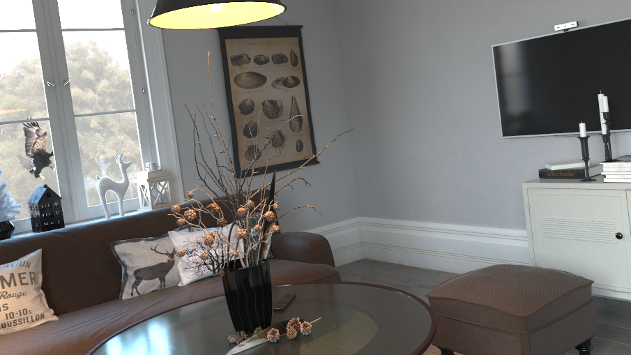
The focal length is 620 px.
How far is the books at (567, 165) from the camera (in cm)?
344.6
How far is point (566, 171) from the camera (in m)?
3.405
